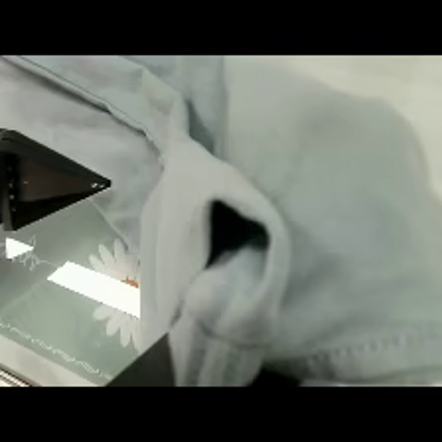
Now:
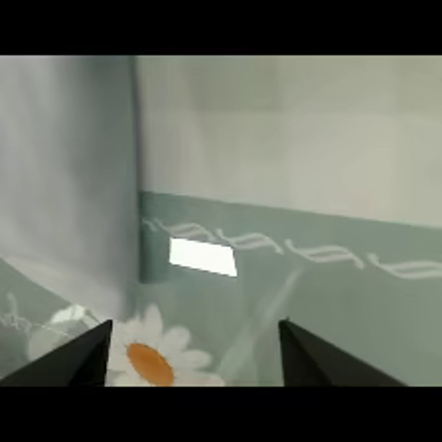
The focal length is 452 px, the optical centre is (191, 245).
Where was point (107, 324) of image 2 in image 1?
on the gripper
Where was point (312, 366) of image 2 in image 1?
on the gripper
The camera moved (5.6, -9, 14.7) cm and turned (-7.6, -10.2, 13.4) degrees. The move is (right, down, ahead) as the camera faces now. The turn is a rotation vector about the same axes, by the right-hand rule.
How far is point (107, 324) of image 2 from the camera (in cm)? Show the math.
Match in image 1: it moves with the camera, so can't triangulate
Estimated depth ≈ 18.9 cm
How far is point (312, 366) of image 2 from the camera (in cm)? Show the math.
Match in image 1: it moves with the camera, so can't triangulate
Estimated depth ≈ 15.6 cm
